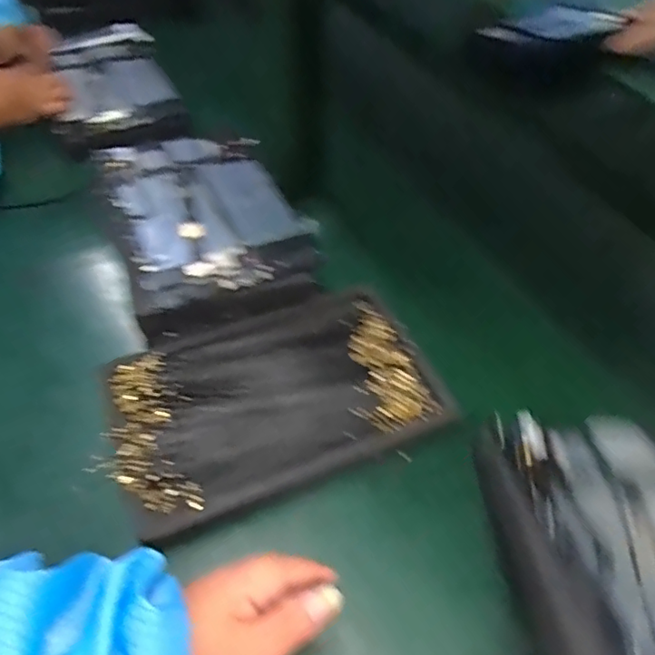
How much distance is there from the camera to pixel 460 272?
25.08 inches

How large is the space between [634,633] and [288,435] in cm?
24.2

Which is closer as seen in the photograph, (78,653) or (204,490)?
(78,653)

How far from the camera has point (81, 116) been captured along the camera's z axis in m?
0.697

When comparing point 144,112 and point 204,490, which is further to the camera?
point 144,112

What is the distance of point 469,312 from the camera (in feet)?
2.062

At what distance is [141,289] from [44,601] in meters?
0.247

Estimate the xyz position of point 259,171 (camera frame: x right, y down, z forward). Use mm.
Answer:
(-70, -161, 596)

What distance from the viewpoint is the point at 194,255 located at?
503 mm

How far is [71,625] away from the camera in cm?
29.6

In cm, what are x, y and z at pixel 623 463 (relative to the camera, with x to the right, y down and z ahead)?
(20.9, 9.6, 40.8)

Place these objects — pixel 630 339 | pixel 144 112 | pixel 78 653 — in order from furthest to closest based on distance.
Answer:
pixel 144 112 > pixel 630 339 > pixel 78 653

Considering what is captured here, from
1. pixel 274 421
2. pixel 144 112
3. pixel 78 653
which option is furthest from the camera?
pixel 144 112

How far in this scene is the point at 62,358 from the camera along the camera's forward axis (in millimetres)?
484

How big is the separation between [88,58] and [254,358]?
22.89 inches

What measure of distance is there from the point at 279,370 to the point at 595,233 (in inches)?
14.61

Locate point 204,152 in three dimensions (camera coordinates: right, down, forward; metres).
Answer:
(-0.128, -0.181, 0.601)

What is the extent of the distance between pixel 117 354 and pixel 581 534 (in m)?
0.364

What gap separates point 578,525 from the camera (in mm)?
355

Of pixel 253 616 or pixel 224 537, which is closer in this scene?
pixel 253 616

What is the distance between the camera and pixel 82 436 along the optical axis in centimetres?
43.4

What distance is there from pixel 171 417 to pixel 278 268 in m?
0.153

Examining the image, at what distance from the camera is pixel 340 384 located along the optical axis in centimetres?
45.9
